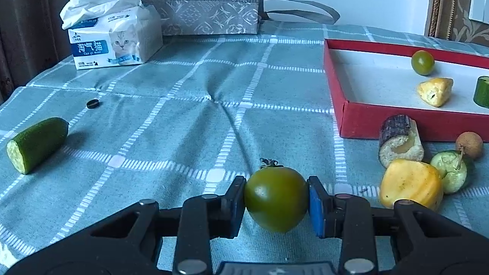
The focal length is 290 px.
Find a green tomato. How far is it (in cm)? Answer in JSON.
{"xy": [276, 199], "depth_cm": 12.7}
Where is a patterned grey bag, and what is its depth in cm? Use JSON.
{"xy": [203, 1], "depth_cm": 46.2}
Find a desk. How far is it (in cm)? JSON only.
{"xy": [188, 104], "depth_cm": 27.8}
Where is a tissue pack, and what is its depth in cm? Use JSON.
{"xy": [114, 39], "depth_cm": 34.8}
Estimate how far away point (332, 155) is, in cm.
22.1
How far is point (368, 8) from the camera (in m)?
0.71
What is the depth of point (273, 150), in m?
0.22
